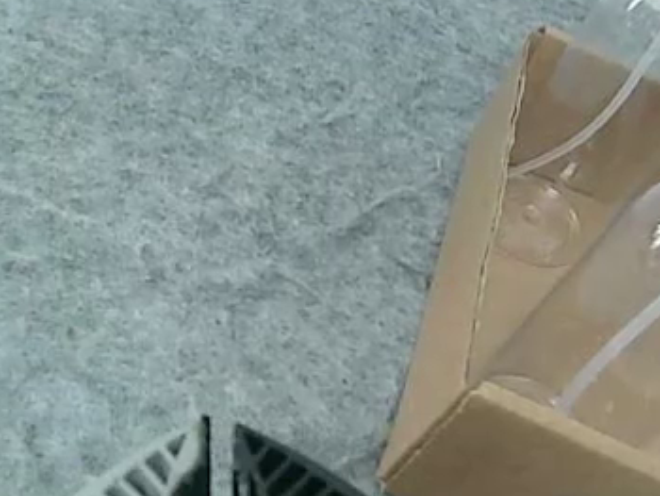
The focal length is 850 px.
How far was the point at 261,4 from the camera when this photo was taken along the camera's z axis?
338 mm

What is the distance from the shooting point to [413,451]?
0.203 meters

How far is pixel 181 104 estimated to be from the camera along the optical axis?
28.9 centimetres

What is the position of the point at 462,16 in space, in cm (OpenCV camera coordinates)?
(5.7, -10.0, 37.8)

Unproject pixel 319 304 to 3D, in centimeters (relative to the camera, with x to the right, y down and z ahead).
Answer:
(-0.3, 1.7, 25.3)

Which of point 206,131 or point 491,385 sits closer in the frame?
point 491,385

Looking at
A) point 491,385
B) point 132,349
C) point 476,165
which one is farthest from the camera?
point 476,165

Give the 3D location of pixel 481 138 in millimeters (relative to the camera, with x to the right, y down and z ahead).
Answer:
(52, -37, 294)

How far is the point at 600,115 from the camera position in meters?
0.282

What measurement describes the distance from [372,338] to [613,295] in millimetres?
84

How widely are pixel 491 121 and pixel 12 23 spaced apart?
0.163m

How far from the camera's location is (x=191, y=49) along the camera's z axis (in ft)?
1.010

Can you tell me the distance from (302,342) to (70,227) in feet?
0.243

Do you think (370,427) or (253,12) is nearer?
(370,427)

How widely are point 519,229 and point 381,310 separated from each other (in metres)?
0.067

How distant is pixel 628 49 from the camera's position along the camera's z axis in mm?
253

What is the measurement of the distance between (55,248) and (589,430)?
149mm

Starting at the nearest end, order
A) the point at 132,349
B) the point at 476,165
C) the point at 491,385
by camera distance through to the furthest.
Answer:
the point at 491,385
the point at 132,349
the point at 476,165

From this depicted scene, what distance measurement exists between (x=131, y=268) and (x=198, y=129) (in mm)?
64

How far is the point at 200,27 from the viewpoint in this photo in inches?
12.48

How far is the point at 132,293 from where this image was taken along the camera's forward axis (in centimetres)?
23.5

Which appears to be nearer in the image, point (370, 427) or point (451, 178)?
point (370, 427)

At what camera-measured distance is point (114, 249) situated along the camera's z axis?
0.796 feet
